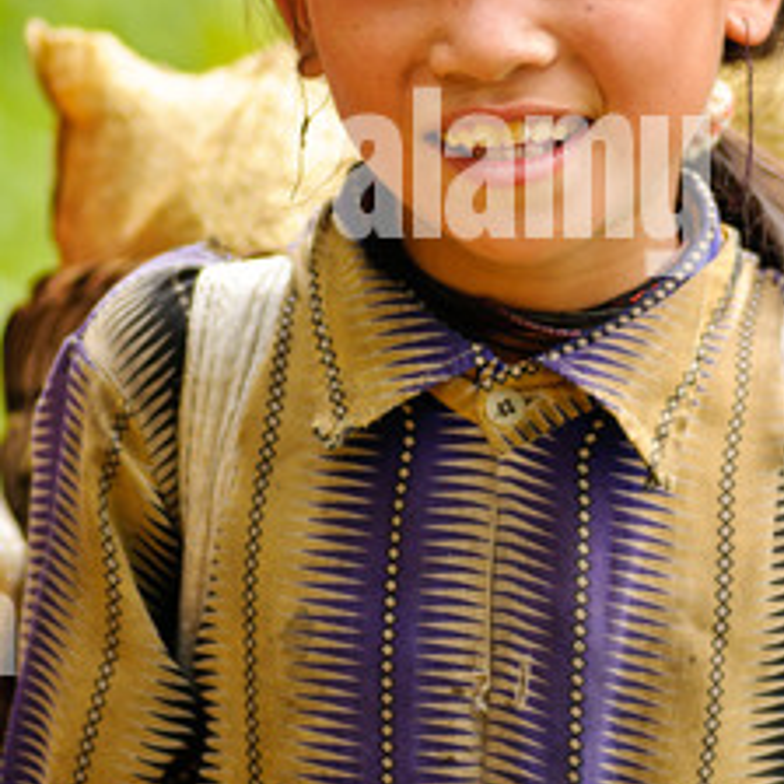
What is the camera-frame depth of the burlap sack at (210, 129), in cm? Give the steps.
Edge pixels: (54, 151), (353, 154)
Actual size parallel to the image plane ≈ 10.0 cm
Apparent size = √((353 − 54)² + (154 − 151)²) = 299 px
Focal length ≈ 4700 px
Distance = focal length × actual size ÷ apparent size = 4700 × 10.0 ÷ 299 = 157.2 cm
